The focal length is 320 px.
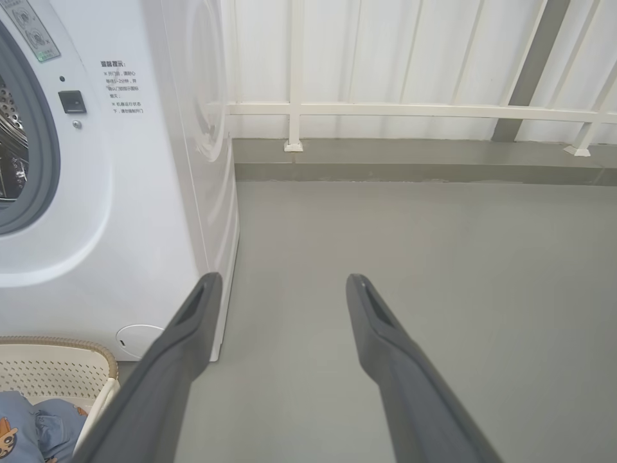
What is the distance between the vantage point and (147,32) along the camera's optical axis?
26.6 centimetres

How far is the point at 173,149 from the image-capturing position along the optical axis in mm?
330

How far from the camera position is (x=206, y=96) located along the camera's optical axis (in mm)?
485

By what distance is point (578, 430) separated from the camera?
512 mm

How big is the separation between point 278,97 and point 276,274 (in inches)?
30.03

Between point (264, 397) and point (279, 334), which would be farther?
point (279, 334)

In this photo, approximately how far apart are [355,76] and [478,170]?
0.560 meters

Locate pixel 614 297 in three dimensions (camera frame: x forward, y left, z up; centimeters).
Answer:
(77.9, -71.6, -15.5)

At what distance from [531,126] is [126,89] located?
5.248ft

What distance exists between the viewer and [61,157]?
32.9 centimetres

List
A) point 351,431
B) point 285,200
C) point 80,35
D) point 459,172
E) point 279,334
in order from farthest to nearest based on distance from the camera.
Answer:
point 459,172, point 285,200, point 279,334, point 351,431, point 80,35

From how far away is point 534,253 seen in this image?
0.901 metres

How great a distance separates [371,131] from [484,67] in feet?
1.463

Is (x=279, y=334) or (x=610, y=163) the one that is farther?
(x=610, y=163)

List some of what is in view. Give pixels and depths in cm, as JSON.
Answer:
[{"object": "white railing", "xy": [411, 111], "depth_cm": 125.1}]

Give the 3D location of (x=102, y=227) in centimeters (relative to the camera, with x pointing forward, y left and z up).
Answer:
(36.3, 25.2, 0.6)

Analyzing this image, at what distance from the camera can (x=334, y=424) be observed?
491 millimetres

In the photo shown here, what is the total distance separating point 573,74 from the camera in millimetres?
1200
